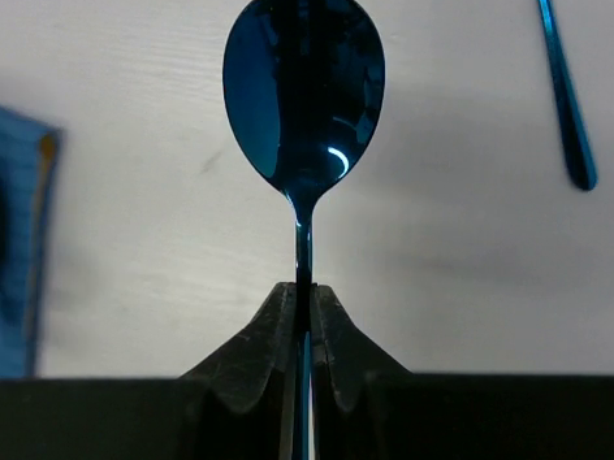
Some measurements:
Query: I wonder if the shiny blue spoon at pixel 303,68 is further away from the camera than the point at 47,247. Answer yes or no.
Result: No.
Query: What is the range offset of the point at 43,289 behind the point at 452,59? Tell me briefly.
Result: About 4.5 centimetres.
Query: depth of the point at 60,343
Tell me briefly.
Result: Roughly 26.6 centimetres.
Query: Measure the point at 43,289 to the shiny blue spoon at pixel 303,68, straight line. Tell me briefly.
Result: Roughly 20.7 centimetres in a straight line.
